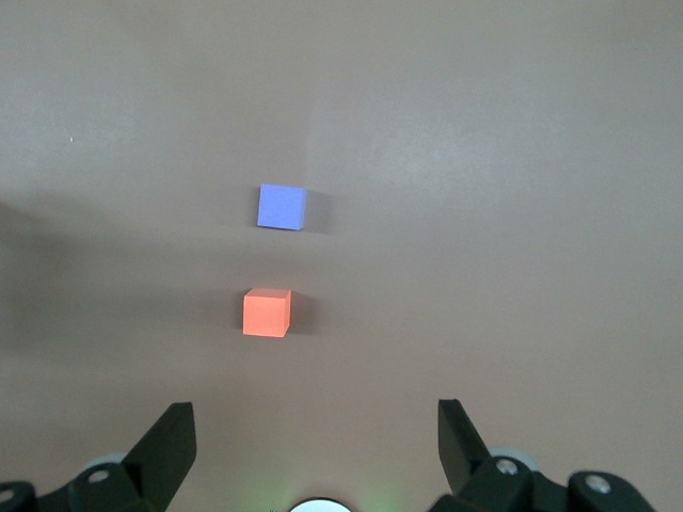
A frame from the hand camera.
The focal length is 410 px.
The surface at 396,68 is 0.0 cm above the work surface.
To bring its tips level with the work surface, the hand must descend 50.3 cm.
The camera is 65.6 cm above the work surface.
